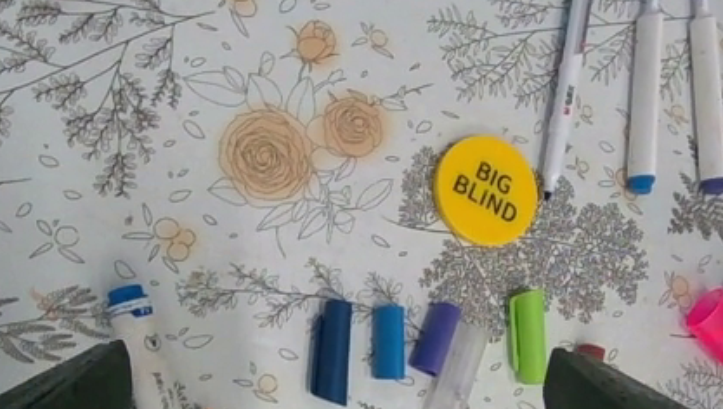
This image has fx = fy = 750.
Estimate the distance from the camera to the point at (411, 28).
0.346 m
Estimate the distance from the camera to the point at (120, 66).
0.297 m
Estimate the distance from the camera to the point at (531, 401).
0.326 m
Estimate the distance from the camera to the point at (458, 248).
0.330 m
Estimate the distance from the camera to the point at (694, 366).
0.361 m
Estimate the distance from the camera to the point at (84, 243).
0.277 m
